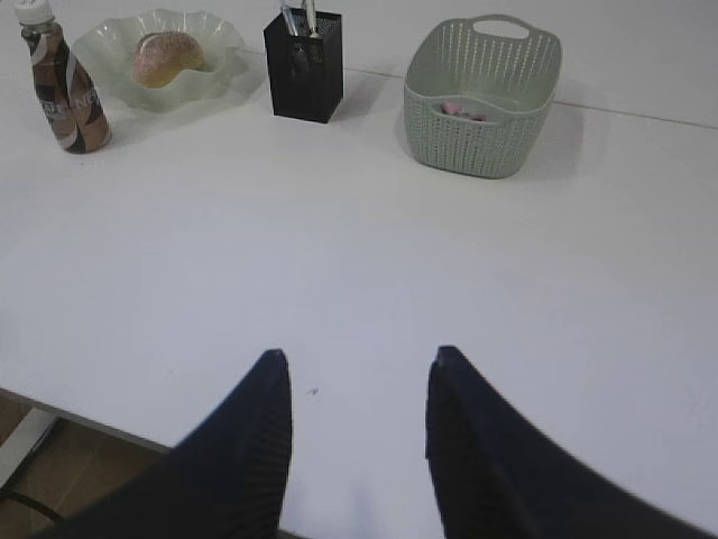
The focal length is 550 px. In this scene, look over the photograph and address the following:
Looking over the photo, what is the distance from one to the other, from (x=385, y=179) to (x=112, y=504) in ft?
1.815

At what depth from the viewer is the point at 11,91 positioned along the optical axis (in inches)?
29.15

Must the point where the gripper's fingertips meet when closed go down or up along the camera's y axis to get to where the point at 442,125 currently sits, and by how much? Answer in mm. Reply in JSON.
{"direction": "up", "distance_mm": 151}

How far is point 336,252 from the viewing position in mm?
525

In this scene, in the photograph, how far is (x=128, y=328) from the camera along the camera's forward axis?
0.461 meters

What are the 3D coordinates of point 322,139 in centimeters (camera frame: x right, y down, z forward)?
(-4.6, -12.9, 66.2)

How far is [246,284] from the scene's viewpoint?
49.4 cm

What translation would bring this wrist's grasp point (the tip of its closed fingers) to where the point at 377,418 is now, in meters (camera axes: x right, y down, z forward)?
(0.013, 0.099, 0.282)

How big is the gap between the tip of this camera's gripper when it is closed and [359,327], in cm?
34.3

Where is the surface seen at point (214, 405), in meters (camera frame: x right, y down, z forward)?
(-0.109, 0.118, 0.410)

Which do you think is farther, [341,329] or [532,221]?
[532,221]

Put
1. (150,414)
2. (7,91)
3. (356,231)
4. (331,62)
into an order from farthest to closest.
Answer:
(7,91), (331,62), (356,231), (150,414)

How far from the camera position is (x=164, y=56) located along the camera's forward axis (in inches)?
27.53

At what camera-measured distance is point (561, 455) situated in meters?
0.078

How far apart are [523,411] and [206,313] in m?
0.267

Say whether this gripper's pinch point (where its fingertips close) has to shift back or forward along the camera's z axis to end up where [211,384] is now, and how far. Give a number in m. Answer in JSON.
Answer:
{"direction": "forward", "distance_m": 0.302}

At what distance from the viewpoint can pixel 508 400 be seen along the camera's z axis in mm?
413

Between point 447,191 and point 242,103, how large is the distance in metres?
0.306

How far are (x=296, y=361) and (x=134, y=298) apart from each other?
161mm

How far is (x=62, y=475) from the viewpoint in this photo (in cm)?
108.7

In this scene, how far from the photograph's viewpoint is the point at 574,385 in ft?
1.385

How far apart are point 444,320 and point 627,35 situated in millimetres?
653

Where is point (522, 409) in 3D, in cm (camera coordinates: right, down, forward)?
(11.9, 11.9, 40.9)

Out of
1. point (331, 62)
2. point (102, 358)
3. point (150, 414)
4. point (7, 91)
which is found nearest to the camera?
point (150, 414)

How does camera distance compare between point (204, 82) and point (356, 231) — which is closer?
point (356, 231)

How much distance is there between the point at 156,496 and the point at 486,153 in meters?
0.544

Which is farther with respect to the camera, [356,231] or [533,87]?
[533,87]
